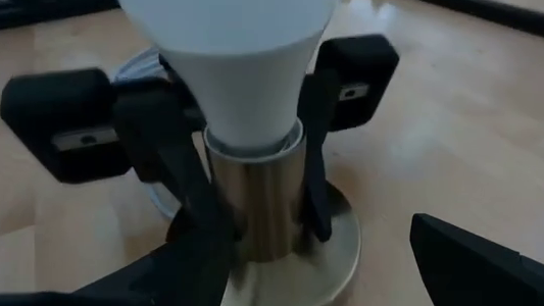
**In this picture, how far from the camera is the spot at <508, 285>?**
6.0 cm

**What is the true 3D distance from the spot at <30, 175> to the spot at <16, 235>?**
5.9 cm

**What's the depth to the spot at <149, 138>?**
14.9 cm

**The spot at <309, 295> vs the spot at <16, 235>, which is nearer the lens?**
the spot at <309, 295>

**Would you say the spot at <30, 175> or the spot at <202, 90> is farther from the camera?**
the spot at <30, 175>

